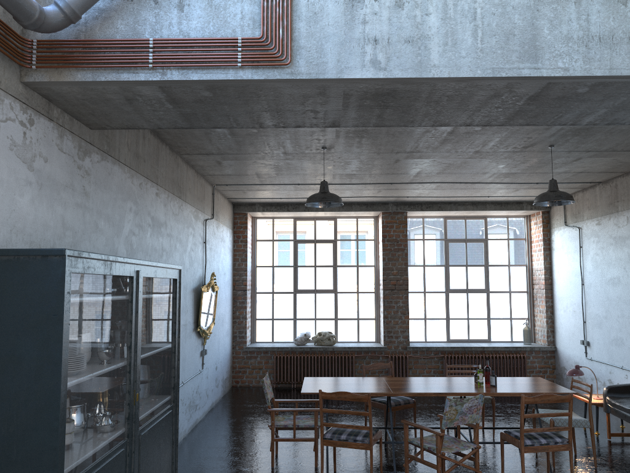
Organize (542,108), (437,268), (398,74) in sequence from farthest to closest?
(437,268), (542,108), (398,74)

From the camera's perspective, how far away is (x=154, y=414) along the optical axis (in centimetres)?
452

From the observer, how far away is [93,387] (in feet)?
10.9

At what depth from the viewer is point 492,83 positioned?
3.61m

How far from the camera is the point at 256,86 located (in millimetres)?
3654

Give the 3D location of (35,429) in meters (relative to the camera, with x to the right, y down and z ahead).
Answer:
(-1.45, 1.00, 2.83)

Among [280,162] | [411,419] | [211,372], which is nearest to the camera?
[280,162]

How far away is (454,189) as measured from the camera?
33.5 feet

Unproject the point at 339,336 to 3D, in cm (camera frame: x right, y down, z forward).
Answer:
(57, 227, 1238)

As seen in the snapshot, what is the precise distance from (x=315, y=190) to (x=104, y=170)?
570cm

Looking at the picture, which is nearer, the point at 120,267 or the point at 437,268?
the point at 120,267

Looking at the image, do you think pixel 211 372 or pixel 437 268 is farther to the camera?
pixel 437 268

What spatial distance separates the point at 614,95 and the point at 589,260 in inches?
274

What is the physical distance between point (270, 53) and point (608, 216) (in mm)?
7891

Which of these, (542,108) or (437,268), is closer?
(542,108)

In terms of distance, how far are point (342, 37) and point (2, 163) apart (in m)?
2.27

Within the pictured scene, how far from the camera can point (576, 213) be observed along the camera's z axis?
10466 mm

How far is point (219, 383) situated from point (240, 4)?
795 centimetres

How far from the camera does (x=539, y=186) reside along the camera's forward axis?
32.7ft

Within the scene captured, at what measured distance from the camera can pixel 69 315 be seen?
2968 mm

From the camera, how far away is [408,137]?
6.65 metres

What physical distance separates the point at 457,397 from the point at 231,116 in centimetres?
529

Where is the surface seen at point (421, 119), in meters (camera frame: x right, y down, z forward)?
(0.86, -0.94, 4.39)
